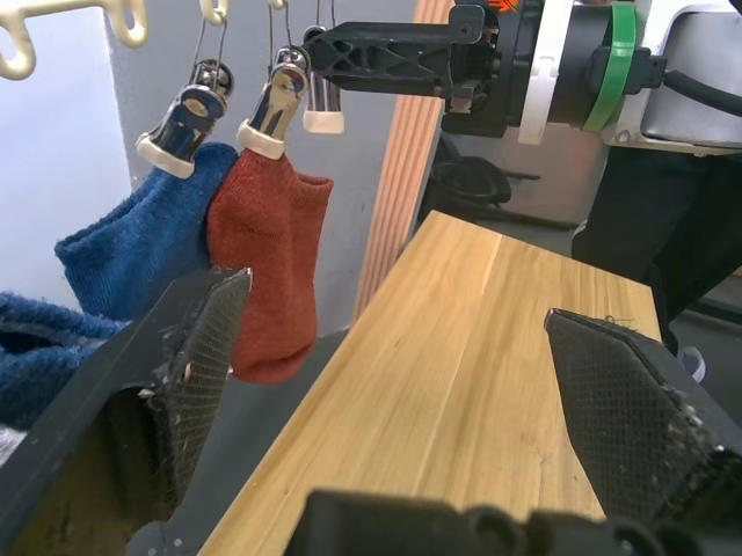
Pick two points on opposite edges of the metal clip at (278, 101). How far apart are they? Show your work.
Physical size ~ 4.1 cm
Opposite edges: (256, 152), (302, 48)
Apparent size = sqrt((302 - 256)**2 + (152 - 48)**2) = 114 px
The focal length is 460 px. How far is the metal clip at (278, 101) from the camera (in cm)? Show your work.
Distance = focal length * physical size / apparent size = 460 * 4.1 / 114 = 16.5 cm
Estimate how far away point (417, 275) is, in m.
0.469
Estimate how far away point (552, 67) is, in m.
0.166
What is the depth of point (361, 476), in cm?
29.5
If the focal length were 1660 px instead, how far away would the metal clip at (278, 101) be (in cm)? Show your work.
Distance = focal length * physical size / apparent size = 1660 * 4.1 / 114 = 59.7 cm
